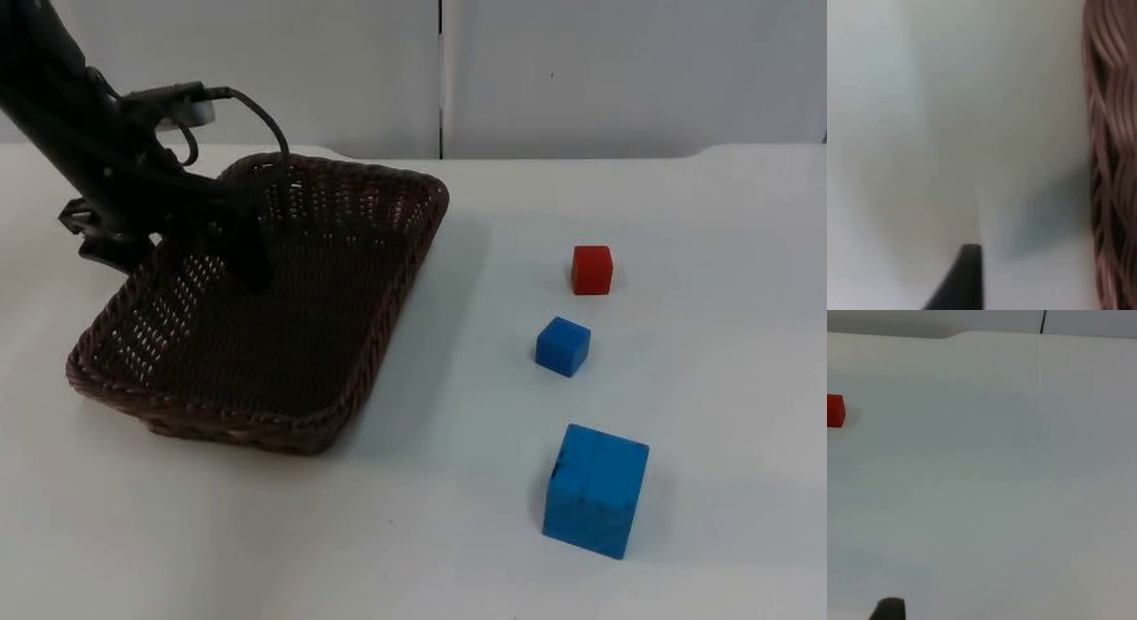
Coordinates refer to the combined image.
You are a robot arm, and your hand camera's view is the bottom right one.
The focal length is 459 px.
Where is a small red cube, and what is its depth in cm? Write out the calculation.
Location: (831, 410)
Edges: (830, 394), (830, 427)
Size in the image = 427 - 394 = 33 px
Physical size: about 4.1 cm
Distance from the camera = focal length * physical size / size in the image = 459 * 4.1 / 33 = 57.0 cm
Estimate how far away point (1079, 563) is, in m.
0.456
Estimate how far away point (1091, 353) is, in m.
0.693
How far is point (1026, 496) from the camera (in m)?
0.512
